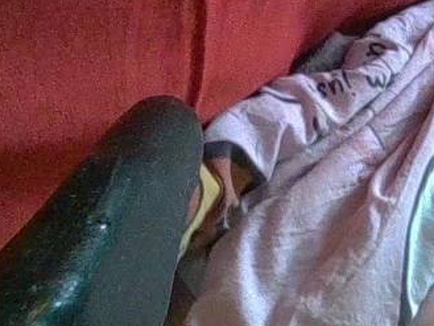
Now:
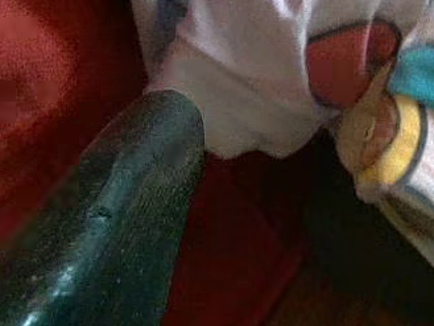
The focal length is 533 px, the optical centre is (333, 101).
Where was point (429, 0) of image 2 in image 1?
out of view
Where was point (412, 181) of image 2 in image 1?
out of view
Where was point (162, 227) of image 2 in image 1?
on the gripper
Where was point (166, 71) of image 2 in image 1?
out of view
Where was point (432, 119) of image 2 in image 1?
out of view
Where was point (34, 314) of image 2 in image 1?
on the gripper
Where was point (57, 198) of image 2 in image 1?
on the gripper
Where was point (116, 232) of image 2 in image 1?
on the gripper
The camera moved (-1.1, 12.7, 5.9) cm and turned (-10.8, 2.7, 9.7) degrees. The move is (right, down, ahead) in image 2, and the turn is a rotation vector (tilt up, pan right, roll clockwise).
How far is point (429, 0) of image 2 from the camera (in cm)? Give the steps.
Same point in image 1: out of view, so can't triangulate
Estimated depth ~ 27.5 cm
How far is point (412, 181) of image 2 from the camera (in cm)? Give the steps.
Same point in image 1: out of view, so can't triangulate
Estimated depth ~ 23.9 cm
